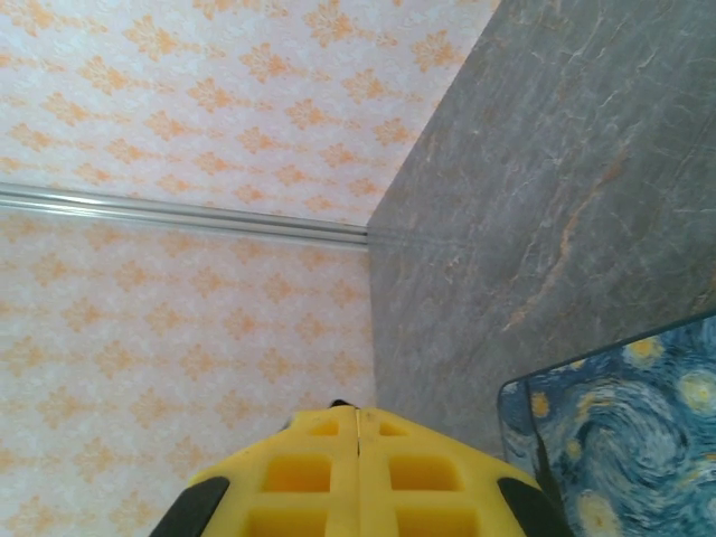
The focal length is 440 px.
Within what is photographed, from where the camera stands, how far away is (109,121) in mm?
594

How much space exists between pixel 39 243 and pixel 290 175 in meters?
0.429

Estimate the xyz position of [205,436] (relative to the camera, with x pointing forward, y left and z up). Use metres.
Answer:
(0.670, 0.242, -0.265)

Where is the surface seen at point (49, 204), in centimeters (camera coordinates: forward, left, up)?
(72.6, 52.4, 10.2)

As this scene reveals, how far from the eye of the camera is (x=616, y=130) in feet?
0.937

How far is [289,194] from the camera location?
30.12 inches

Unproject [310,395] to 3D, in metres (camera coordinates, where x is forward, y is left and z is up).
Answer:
(0.740, 0.088, -0.221)

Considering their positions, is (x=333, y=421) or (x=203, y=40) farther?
(x=203, y=40)

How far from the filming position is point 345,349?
789mm

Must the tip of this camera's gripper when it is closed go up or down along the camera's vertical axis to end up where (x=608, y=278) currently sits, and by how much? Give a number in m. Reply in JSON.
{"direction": "up", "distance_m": 0.027}

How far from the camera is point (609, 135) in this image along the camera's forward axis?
0.956ft

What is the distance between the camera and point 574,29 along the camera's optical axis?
1.092ft

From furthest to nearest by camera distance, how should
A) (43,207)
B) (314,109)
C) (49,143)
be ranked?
(43,207) > (49,143) > (314,109)

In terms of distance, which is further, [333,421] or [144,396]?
[144,396]

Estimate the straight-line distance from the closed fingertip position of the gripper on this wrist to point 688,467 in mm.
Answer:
131

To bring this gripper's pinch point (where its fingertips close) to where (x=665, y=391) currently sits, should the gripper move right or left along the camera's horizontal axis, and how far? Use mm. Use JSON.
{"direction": "right", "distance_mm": 112}

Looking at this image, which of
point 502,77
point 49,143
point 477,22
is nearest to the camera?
point 502,77

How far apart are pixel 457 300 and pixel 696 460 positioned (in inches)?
12.75

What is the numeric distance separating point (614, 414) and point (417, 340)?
0.381 metres

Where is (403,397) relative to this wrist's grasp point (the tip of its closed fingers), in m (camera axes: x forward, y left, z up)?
(0.493, -0.054, -0.143)

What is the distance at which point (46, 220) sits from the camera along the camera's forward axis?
2.400ft

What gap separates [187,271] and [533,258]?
1.994 ft

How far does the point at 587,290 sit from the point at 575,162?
0.095 m

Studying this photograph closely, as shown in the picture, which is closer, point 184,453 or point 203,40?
point 203,40

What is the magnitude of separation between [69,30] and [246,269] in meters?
0.434

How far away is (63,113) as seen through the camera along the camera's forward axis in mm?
576

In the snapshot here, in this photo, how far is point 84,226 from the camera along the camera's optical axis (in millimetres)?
746
